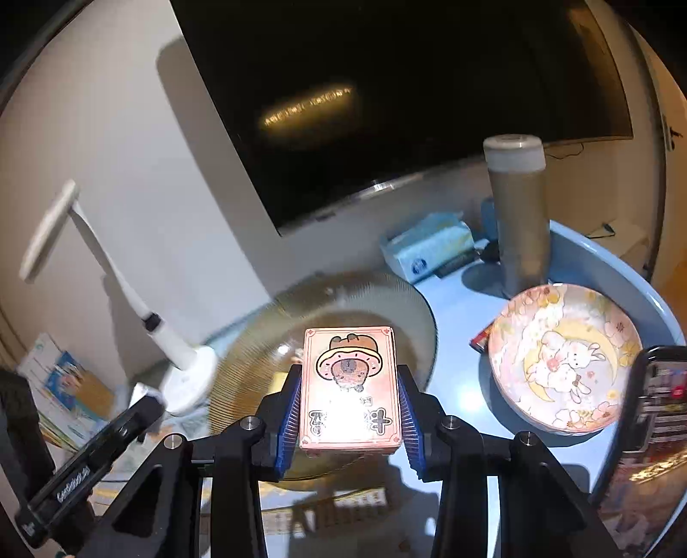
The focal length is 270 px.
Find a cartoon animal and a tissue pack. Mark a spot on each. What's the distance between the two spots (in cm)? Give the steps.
Cartoon animal: at (350, 378), depth ≈ 10.3 cm
Tissue pack: at (430, 249), depth ≈ 37.8 cm
Offset across the image ≈ 16.6 cm
Depth offset = 37.8 − 10.3 = 27.5 cm
Straight-line distance = √(offset across the image² + depth offset²) = √(16.6² + 27.5²) = 32.1 cm
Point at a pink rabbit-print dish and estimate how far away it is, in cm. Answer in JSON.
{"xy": [567, 361], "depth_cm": 19.6}
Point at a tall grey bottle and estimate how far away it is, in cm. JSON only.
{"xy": [520, 215], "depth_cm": 22.5}
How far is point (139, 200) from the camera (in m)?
0.32
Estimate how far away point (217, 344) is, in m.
0.48
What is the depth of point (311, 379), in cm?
10.4
